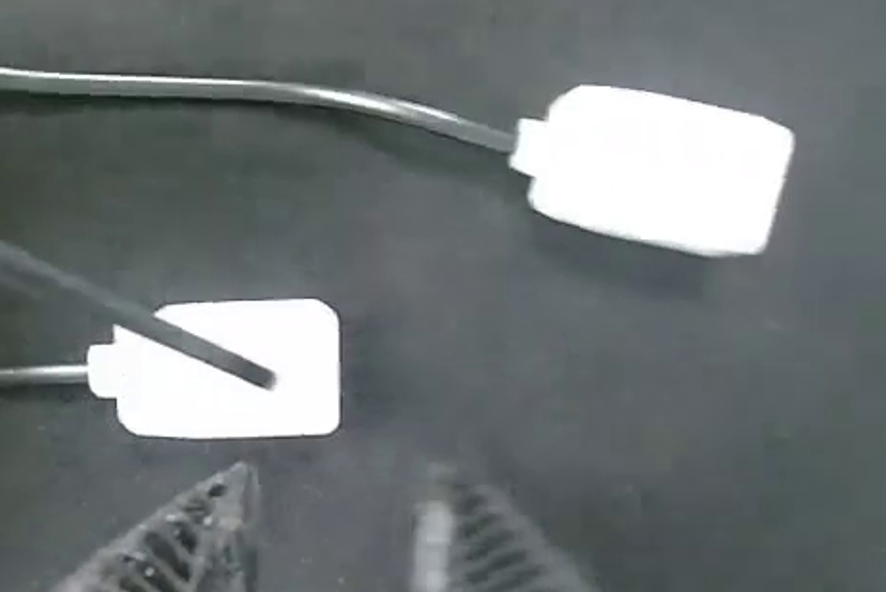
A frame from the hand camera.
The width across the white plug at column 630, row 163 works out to 3 centimeters.
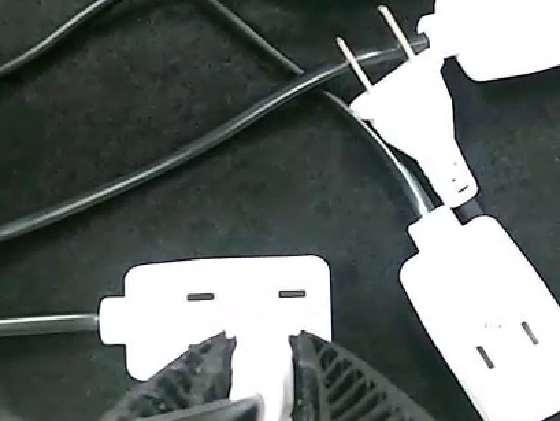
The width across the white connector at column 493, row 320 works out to 3 centimeters.
